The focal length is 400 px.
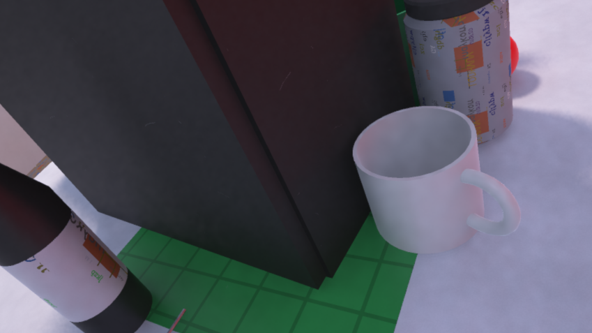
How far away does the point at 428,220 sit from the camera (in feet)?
0.931

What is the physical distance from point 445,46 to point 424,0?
0.129ft

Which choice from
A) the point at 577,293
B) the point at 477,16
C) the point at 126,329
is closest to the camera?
the point at 577,293

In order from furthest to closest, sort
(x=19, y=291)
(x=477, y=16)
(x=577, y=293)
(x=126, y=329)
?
(x=19, y=291), (x=126, y=329), (x=477, y=16), (x=577, y=293)

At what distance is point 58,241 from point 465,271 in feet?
0.967

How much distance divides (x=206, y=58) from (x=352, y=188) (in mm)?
173

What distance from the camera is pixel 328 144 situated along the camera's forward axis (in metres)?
0.296

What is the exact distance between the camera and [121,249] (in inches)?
17.78

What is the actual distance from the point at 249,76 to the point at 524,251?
0.224m

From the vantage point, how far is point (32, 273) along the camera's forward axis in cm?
28.7

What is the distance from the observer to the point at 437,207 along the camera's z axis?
0.906 ft

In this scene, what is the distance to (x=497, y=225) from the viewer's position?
27.0 cm

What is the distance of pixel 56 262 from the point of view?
0.956 feet

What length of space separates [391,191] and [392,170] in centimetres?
8.6

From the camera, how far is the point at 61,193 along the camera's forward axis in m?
0.620

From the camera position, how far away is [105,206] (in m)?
0.487

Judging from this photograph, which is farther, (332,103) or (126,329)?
(126,329)

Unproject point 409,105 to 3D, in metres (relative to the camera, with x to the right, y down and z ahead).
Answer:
(0.115, -0.061, 0.406)

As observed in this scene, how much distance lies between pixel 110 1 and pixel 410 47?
247mm

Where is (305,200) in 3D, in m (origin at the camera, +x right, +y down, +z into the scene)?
(0.007, 0.024, 0.280)

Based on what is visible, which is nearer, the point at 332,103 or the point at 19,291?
the point at 332,103

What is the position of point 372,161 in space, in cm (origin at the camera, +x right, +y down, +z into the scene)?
(6.5, -0.4, 33.8)
